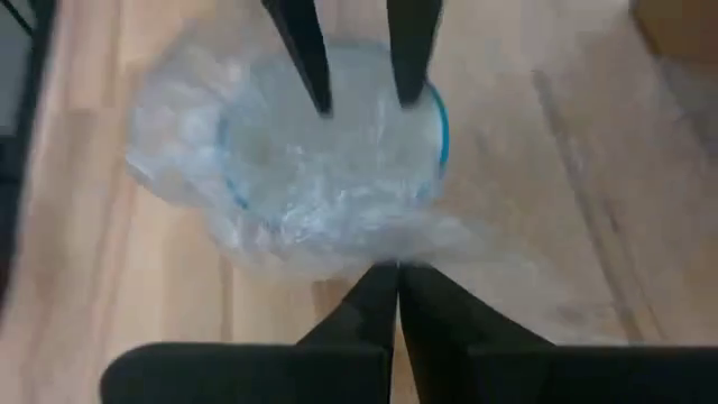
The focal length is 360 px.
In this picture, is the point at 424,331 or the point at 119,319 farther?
the point at 119,319

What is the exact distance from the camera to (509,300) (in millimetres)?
218

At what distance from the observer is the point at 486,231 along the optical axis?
23.5 centimetres

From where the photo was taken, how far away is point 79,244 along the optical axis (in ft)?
0.796

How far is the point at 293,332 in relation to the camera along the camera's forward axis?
0.216 m

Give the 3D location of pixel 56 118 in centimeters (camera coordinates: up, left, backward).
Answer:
(6.7, 23.8, -28.2)

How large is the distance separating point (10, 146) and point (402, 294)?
332 millimetres

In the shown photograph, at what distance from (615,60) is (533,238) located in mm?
168

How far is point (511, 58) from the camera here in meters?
0.287

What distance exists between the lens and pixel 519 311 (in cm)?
21.6

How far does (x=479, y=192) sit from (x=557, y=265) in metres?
0.065

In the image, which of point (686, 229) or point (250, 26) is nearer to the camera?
point (686, 229)

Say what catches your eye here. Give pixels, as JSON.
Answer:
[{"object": "bubble wrap", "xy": [393, 249]}]

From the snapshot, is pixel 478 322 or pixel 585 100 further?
pixel 585 100

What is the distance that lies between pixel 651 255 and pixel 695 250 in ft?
0.089

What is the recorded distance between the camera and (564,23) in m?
0.297

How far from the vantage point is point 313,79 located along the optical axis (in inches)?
5.51

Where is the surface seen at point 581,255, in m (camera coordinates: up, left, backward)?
(-0.032, -0.139, -0.226)
